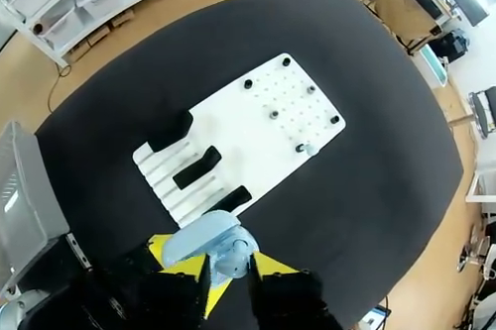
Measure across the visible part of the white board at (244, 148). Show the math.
Real size ≈ 15.8 cm
Edge pixels: (209, 97), (271, 188)
Size in the image = √((271 − 209)² + (188 − 97)²) = 110 px
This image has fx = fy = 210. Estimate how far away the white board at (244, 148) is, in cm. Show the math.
Depth = focal length × real size ÷ size in the image = 210 × 15.8 ÷ 110 = 30.2 cm
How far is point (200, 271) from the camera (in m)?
0.089
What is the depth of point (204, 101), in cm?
28.7
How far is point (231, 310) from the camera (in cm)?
27.6
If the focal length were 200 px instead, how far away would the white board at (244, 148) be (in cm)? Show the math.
Depth = focal length × real size ÷ size in the image = 200 × 15.8 ÷ 110 = 28.7 cm
